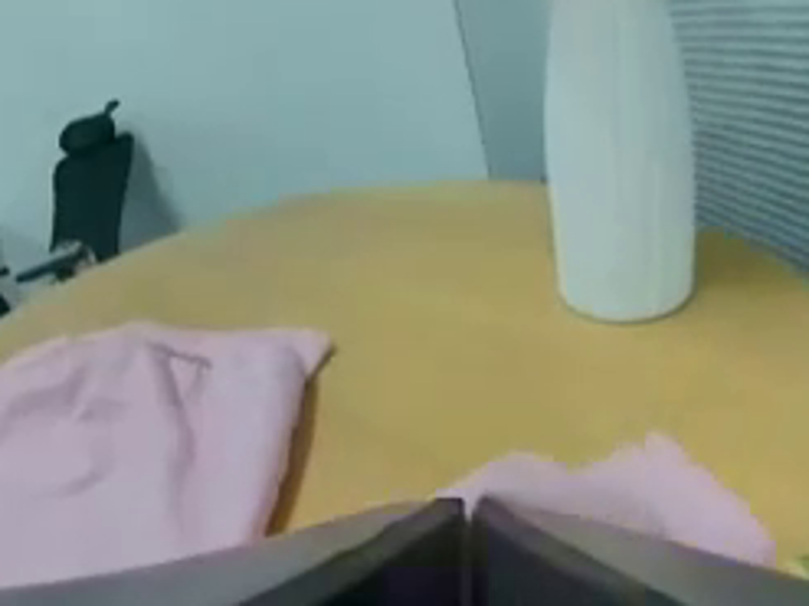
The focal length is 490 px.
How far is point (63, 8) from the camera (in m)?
1.486
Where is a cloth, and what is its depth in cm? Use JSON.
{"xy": [129, 447], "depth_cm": 24.6}
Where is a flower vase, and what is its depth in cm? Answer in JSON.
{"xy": [614, 70], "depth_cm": 23.7}
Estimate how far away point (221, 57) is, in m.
1.732
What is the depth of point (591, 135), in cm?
25.8
